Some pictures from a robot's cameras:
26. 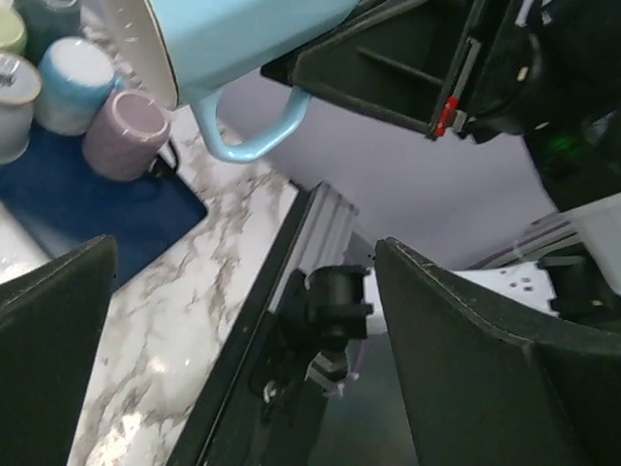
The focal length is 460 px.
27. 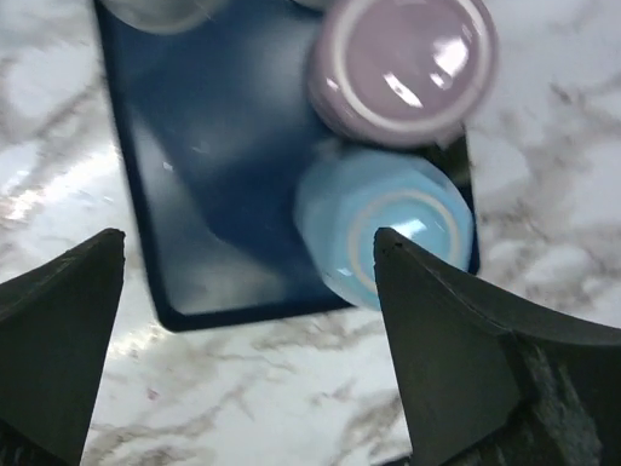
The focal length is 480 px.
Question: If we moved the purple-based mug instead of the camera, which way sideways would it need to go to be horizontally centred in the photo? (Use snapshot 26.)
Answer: Right

